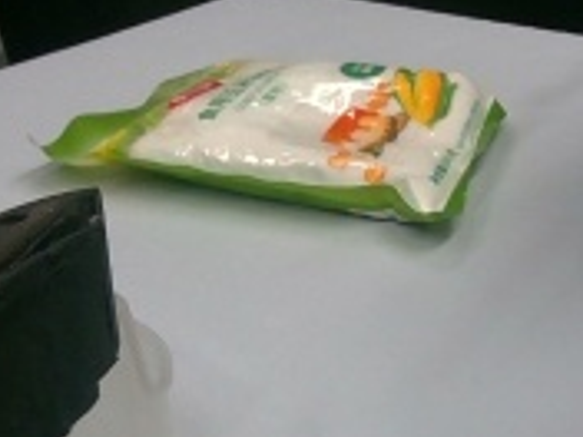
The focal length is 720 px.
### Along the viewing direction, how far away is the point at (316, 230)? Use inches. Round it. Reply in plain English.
Along the camera's viewing axis, the point at (316, 230) is 13 inches out.

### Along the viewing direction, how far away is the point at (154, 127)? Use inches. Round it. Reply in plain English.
Along the camera's viewing axis, the point at (154, 127) is 15 inches out.

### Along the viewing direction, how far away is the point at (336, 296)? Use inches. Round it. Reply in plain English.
Along the camera's viewing axis, the point at (336, 296) is 11 inches out.

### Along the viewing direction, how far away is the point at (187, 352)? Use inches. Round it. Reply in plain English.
Along the camera's viewing axis, the point at (187, 352) is 10 inches out.

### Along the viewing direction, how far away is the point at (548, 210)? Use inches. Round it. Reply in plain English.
Along the camera's viewing axis, the point at (548, 210) is 13 inches out.

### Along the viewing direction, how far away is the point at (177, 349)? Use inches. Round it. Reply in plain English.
Along the camera's viewing axis, the point at (177, 349) is 11 inches out.

